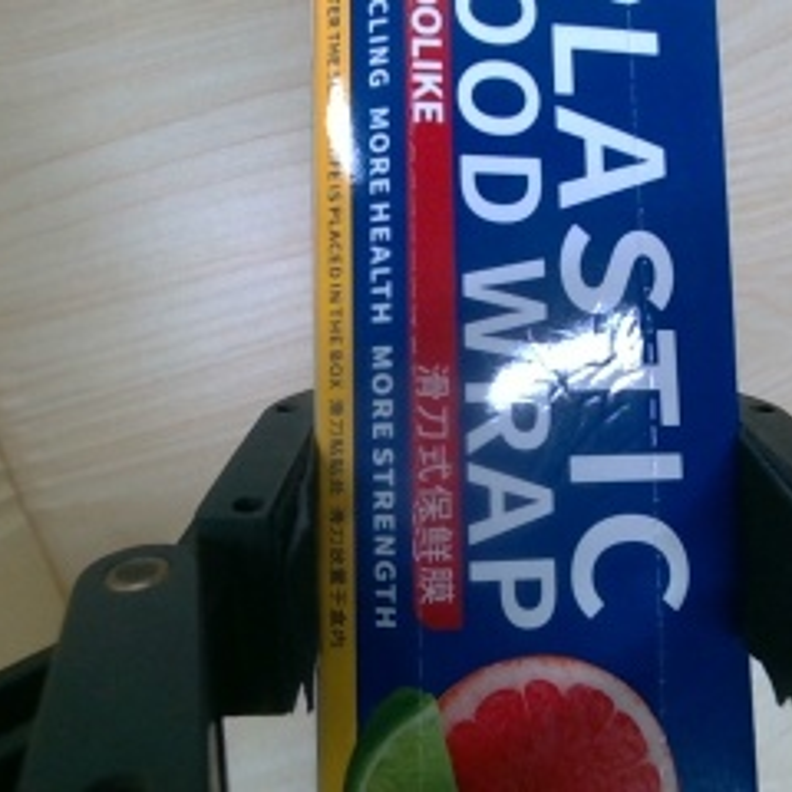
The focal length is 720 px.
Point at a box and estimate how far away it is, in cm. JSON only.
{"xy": [536, 655], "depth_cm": 8.2}
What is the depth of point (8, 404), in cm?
22.8
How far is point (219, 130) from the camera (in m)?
0.23
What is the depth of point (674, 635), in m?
0.09
